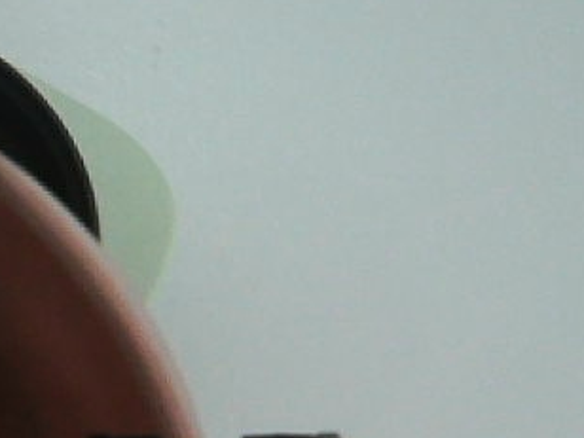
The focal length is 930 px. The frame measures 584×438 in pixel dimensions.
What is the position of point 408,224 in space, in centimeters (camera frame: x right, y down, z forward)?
(5.2, 0.3, 42.7)

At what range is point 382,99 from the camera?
0.453 meters

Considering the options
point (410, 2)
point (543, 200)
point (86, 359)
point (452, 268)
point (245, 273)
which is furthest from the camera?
point (410, 2)

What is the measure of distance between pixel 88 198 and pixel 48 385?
6.00 inches

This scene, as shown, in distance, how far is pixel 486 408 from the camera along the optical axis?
39.8cm

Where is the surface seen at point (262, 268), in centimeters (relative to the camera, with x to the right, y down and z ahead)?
(-1.2, 2.1, 39.3)

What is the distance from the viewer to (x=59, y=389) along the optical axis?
14.7 cm

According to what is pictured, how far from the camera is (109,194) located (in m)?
0.317

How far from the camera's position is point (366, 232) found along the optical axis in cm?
41.8

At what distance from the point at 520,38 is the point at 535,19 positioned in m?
0.017

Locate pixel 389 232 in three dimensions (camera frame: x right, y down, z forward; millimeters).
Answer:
(43, 6, 421)

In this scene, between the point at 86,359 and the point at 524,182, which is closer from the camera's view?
the point at 86,359

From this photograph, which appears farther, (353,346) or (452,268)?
(452,268)

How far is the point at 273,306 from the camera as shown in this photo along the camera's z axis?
387mm

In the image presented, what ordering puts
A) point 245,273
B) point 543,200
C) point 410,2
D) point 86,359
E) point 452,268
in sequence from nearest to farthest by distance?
point 86,359 < point 245,273 < point 452,268 < point 543,200 < point 410,2

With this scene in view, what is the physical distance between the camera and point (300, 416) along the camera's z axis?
370mm

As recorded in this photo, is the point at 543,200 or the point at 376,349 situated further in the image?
the point at 543,200

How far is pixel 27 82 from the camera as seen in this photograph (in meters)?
0.304

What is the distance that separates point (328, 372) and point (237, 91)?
0.445 ft

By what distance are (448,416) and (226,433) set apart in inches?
3.74

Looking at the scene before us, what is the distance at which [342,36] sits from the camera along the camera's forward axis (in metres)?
0.463

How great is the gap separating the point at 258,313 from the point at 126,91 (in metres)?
0.116

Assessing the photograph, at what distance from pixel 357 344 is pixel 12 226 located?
0.269m
